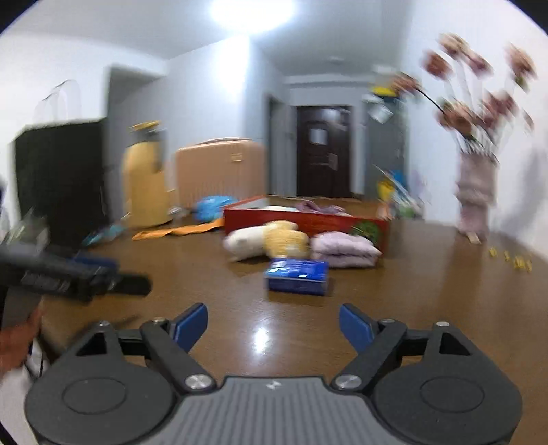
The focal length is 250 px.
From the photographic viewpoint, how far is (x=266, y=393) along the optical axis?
0.052m

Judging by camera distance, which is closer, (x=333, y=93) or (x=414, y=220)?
(x=414, y=220)

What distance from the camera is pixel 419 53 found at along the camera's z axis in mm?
1443

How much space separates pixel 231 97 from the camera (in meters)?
2.671

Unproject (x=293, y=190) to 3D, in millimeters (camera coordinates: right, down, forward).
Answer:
(355, -1114, 4957)

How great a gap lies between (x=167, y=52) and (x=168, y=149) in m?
1.503

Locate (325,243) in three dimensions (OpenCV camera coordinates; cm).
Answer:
(7.4, -0.5, 37.1)

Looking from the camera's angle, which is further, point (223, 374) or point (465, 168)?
point (465, 168)

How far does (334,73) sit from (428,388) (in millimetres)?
4918

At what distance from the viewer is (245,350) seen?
0.684 ft

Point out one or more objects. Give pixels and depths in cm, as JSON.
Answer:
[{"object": "yellow thermos", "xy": [146, 185], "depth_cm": 62.7}, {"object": "blue tissue pack", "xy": [297, 275], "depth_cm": 30.2}, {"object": "red cardboard box", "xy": [306, 223], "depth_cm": 43.9}, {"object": "folded lilac towel", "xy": [344, 249], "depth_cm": 36.4}]

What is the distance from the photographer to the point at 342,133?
4.325 m

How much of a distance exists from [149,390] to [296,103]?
5215 millimetres

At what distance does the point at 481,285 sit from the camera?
291 mm

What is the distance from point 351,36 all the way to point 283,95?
185.4cm

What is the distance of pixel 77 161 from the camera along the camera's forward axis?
0.452 meters

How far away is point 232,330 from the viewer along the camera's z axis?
238mm

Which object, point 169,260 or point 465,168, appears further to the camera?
point 465,168
